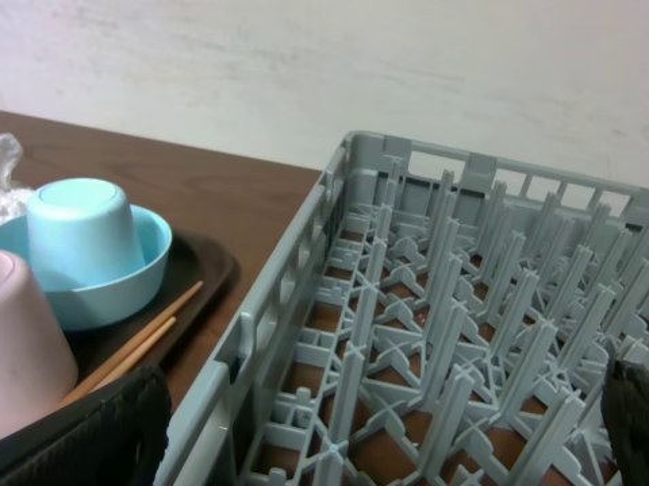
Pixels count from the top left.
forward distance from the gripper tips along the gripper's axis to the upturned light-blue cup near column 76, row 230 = 173 millimeters
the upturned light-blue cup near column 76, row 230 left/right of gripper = Left
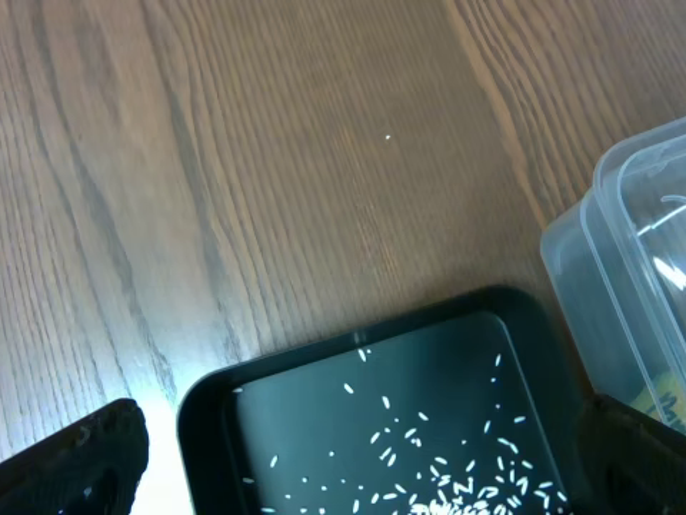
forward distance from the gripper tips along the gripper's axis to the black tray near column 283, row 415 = 122 millimeters
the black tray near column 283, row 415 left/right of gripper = Left
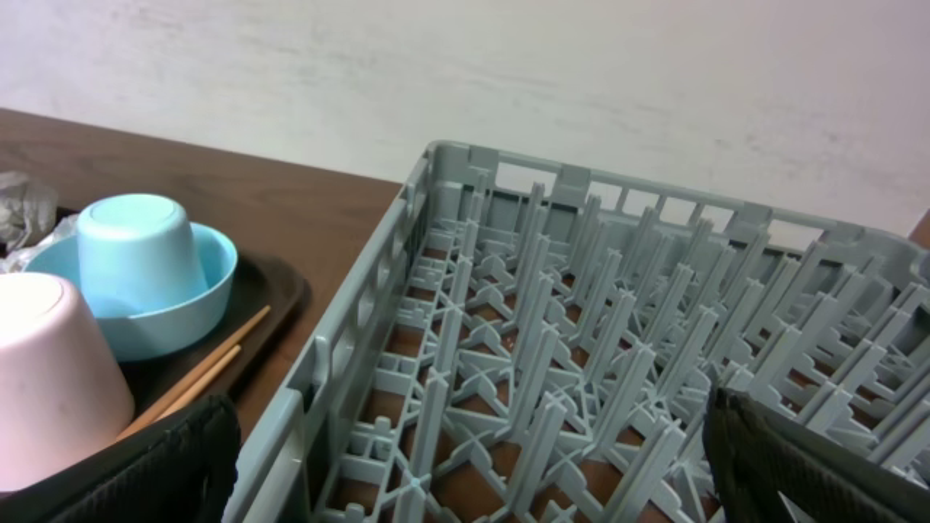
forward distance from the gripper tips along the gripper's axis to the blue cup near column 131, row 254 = 172 millimeters
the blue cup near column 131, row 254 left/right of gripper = Left
